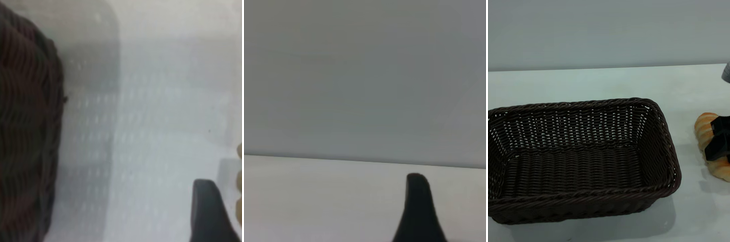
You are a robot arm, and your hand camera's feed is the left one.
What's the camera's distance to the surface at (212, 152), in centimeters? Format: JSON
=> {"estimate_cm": 16.6}
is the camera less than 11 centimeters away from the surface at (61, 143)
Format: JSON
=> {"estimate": false}
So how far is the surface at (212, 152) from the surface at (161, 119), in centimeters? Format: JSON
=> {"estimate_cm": 3.3}
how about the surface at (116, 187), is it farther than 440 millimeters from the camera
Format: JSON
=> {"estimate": false}
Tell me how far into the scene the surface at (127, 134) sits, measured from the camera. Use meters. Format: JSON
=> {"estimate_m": 0.187}
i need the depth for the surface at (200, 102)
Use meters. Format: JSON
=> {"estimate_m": 0.170}
